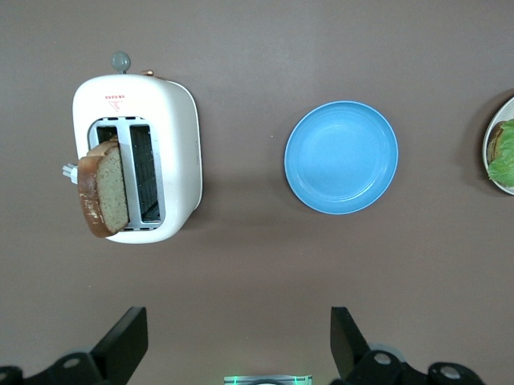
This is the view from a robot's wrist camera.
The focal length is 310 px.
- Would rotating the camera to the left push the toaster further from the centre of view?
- No
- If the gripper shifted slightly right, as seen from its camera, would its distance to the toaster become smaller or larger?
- Larger
